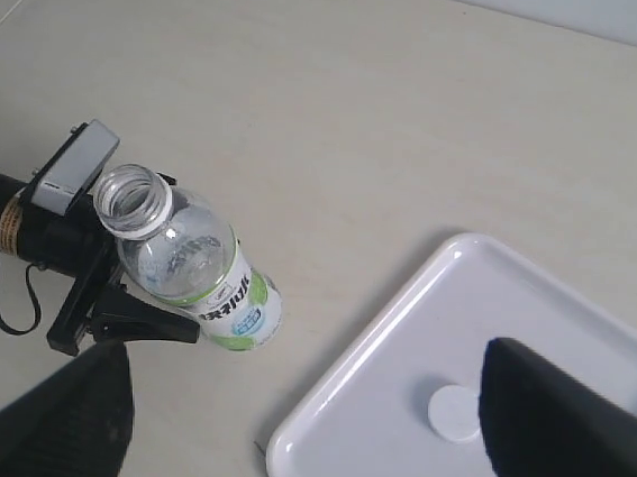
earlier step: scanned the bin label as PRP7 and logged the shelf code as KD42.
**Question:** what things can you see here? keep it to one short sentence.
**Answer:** a clear bottle with a label, a black robot gripper, and a pale tray with a small white round thing on it.

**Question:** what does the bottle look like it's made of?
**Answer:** clear plastic

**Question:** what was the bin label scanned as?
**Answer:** PRP7

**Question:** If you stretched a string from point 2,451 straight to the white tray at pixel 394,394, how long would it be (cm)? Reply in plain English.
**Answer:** Going straight from point 2,451 to the white tray at pixel 394,394 covers 39.0 cm.

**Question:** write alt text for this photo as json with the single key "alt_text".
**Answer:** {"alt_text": "a robot gripper beside a clear bottle on a beige surface, with a pale tray nearby"}

